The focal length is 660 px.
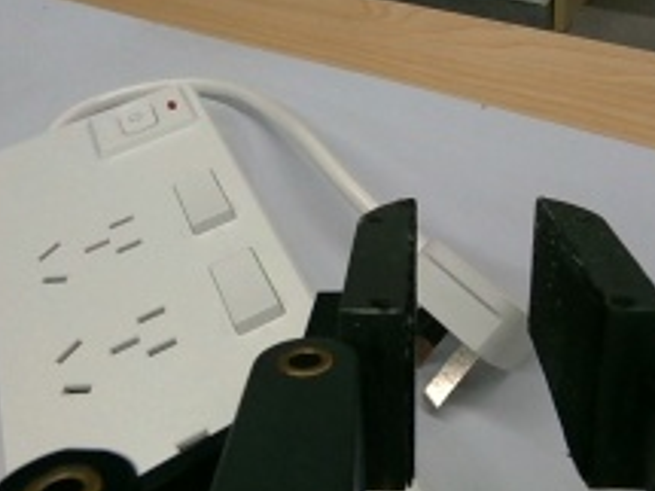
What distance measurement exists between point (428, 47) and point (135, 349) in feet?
0.764

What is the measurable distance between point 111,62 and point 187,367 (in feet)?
0.738

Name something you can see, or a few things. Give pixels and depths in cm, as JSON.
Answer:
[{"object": "plug", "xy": [467, 306], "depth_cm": 16.6}]

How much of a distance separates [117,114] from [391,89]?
11.3 cm

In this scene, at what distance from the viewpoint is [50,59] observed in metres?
0.367

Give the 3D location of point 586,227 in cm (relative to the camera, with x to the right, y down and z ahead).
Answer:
(3.7, -0.3, 9.1)

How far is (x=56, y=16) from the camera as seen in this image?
40.1 cm

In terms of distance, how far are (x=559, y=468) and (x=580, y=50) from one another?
232 millimetres

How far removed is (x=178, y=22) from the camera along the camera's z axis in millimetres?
415

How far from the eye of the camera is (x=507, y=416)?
7.06 inches

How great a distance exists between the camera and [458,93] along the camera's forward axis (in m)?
0.315

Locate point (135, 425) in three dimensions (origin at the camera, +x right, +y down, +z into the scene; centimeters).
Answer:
(-4.6, 4.4, 17.3)

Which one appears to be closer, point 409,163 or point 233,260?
point 233,260

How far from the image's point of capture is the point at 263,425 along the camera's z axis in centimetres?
6.3

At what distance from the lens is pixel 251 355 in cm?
18.0

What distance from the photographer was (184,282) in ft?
0.666

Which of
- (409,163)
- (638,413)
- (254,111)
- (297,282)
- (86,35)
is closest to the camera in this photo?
(638,413)

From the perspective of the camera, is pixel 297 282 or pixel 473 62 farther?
pixel 473 62
